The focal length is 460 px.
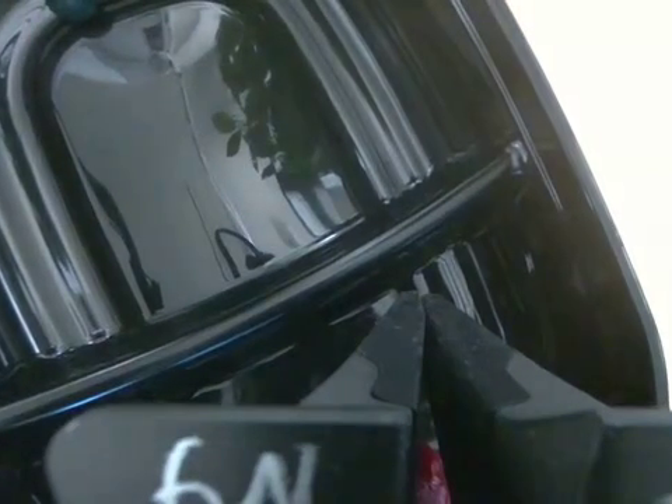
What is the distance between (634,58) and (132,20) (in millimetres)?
177

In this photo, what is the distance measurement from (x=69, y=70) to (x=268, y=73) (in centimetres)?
5.9

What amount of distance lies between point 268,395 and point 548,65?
0.483ft

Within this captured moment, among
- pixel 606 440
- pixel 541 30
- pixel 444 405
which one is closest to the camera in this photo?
pixel 606 440

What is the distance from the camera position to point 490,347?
73 mm

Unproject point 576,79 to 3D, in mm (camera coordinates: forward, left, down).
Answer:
(159, -88, -64)

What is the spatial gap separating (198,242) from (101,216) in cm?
2.9

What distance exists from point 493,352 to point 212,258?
0.300ft

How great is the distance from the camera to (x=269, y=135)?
146mm

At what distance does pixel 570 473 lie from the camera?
0.145 ft

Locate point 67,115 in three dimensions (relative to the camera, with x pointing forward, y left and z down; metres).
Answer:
(0.142, 0.080, -0.041)

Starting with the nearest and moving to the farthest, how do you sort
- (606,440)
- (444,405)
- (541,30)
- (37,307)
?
(606,440) → (444,405) → (37,307) → (541,30)

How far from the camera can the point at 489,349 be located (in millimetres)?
73

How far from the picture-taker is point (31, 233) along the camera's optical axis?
0.132 m

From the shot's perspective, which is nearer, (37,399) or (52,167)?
(37,399)

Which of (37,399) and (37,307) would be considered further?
(37,307)

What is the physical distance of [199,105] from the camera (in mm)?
146

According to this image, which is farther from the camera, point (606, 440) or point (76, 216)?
point (76, 216)

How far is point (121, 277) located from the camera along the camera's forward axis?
13.6 cm

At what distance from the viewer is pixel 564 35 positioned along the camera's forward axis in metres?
0.161

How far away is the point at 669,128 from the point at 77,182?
0.205 metres

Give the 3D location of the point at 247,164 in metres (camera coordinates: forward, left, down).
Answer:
(0.145, 0.027, -0.027)

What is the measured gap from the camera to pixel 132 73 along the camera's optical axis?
146 mm
